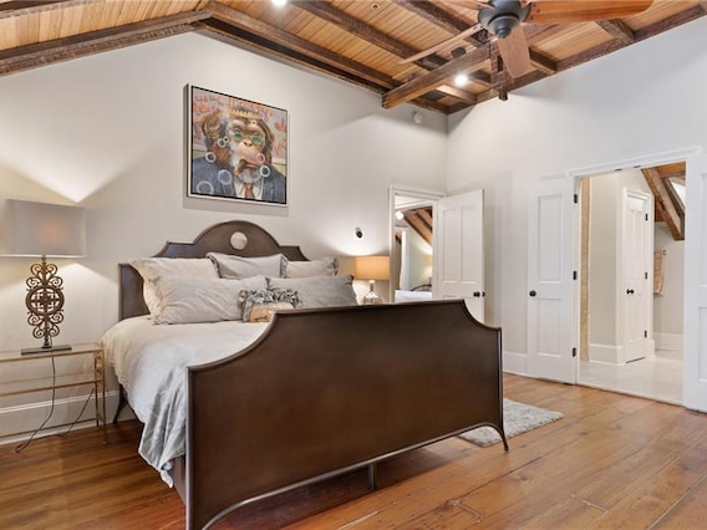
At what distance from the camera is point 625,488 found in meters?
2.25

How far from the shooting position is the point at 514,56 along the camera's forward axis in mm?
2882

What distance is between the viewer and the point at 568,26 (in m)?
3.95

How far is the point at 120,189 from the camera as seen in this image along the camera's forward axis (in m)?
3.38

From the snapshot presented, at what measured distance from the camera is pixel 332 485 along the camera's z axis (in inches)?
89.0

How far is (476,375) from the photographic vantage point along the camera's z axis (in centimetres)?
260

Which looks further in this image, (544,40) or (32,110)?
(544,40)

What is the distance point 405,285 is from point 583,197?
5548mm

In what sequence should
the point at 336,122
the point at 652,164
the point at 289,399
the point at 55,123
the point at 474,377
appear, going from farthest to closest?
the point at 336,122
the point at 652,164
the point at 55,123
the point at 474,377
the point at 289,399

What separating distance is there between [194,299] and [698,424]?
150 inches

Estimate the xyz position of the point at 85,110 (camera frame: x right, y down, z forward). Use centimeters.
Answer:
(-205, -118, 323)

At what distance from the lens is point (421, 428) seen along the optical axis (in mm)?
2321

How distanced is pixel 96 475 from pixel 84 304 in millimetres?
1355

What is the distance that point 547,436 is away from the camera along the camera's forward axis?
298cm

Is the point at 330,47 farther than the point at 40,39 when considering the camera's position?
Yes

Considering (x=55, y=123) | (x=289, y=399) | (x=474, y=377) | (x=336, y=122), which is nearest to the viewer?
(x=289, y=399)

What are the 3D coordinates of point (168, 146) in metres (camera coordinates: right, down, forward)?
(-1.58, -1.01, 3.62)

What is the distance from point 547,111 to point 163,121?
391 cm

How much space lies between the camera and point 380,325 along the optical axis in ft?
7.02

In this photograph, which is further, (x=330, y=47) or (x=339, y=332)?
(x=330, y=47)

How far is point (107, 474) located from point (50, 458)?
0.52 metres

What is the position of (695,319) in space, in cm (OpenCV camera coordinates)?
(280, 45, 359)

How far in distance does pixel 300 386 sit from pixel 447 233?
13.3 feet
